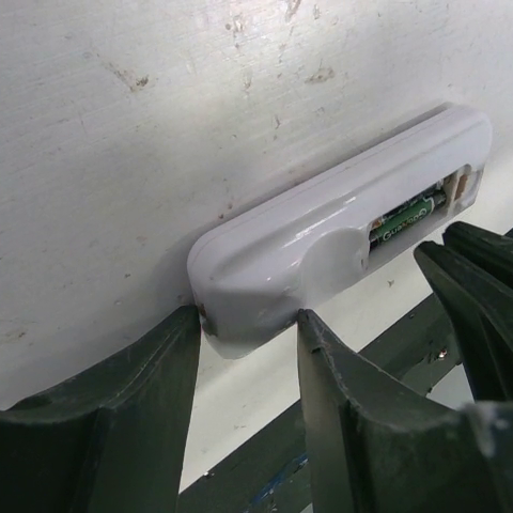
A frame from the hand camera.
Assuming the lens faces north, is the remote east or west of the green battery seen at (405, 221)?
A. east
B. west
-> B. west
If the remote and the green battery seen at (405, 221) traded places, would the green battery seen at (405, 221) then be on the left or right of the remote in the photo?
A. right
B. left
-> B. left
